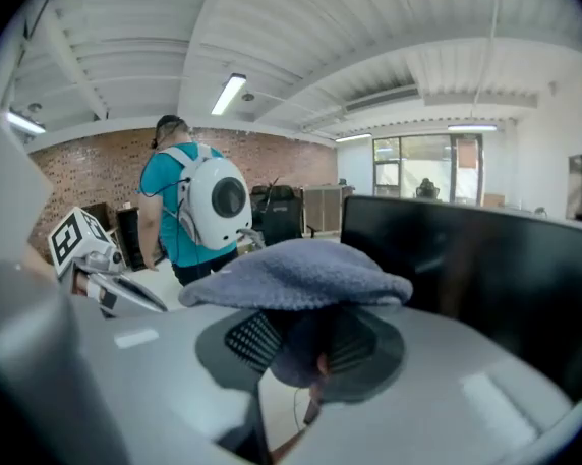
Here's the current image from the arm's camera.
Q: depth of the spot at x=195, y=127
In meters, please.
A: 2.434 m
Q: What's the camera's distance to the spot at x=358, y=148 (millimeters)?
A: 4584 mm
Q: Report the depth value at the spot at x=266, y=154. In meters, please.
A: 3.522 m
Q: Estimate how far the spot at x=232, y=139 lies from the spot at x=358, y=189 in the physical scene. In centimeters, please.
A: 438.5 cm
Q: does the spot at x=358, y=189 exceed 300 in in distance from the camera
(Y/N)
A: N
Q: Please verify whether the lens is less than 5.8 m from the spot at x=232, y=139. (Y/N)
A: Y
